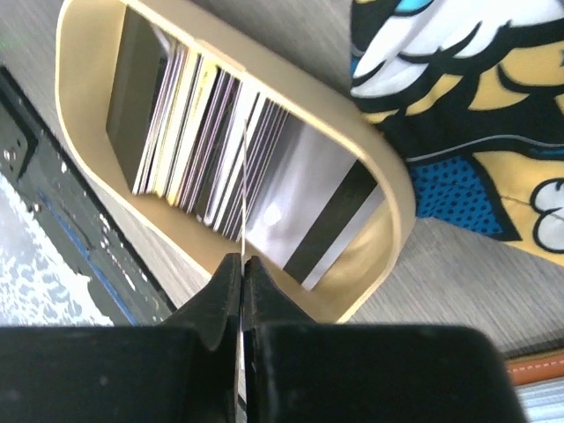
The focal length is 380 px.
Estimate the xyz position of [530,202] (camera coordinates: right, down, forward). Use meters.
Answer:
(0.088, -0.003, 0.143)

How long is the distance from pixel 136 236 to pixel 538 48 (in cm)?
26.2

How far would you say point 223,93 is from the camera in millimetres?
162

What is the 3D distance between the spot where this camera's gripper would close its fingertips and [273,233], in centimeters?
5.0

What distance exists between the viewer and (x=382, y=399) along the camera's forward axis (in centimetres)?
3.1

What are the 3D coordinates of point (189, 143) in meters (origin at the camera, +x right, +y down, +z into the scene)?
(-0.045, -0.033, 0.180)

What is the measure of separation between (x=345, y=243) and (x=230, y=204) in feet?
0.193

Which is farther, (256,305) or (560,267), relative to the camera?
(560,267)

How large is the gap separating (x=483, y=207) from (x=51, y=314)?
475 mm

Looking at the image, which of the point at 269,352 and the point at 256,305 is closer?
the point at 269,352

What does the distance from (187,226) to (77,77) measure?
0.325ft

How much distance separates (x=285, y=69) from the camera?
15.3 cm

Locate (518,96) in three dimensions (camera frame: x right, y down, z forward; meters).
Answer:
(0.073, -0.036, 0.125)

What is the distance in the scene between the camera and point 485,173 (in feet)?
0.469

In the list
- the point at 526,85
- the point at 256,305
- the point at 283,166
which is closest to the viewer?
the point at 256,305

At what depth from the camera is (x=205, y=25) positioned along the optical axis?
0.154 meters

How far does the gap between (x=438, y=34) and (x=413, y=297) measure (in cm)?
11.6

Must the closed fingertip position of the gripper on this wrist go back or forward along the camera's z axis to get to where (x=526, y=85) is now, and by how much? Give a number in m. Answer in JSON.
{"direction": "back", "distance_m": 0.026}

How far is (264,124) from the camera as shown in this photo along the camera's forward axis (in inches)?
6.41

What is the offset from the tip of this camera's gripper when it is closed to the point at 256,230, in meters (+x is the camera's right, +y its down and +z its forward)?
(0.002, -0.010, 0.051)

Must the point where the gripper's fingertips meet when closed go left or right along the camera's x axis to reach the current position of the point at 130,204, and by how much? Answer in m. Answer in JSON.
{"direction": "left", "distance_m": 0.065}

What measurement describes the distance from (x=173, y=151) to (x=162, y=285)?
14.4 cm

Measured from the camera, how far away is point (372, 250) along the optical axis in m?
0.169

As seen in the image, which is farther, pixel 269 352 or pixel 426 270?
pixel 426 270

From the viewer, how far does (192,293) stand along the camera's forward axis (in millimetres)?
277

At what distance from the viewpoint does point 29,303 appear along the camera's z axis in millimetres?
464

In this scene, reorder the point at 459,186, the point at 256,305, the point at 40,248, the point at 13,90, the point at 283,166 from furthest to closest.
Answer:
the point at 40,248, the point at 13,90, the point at 283,166, the point at 459,186, the point at 256,305
